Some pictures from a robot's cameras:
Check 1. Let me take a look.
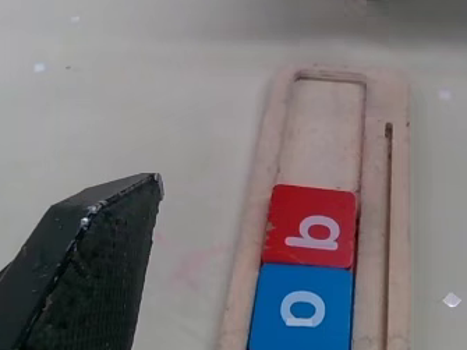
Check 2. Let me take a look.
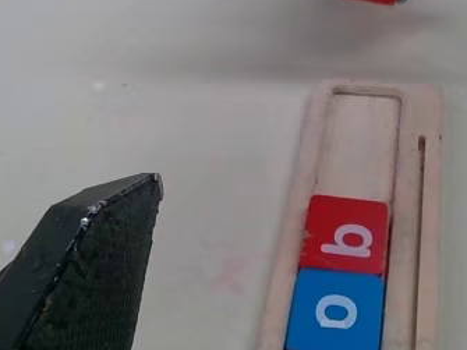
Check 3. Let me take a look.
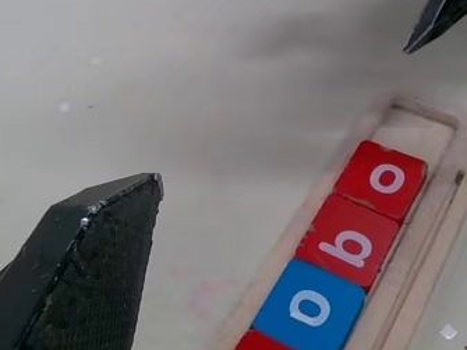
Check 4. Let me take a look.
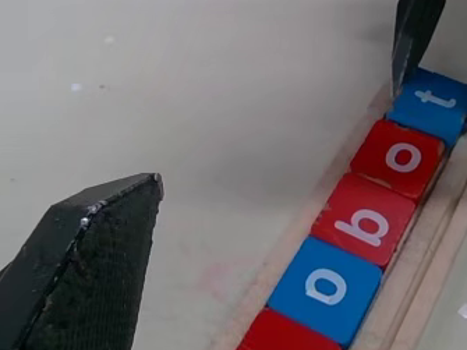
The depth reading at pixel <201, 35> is 272 millimeters.
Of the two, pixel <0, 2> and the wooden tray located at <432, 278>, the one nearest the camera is the wooden tray located at <432, 278>.
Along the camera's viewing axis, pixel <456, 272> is 185 millimeters out.
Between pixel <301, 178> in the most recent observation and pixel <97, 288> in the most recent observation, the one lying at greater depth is pixel <301, 178> in the most recent observation.
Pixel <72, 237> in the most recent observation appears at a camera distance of 72 millimeters.
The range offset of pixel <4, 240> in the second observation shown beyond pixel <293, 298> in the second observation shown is 33 millimeters.
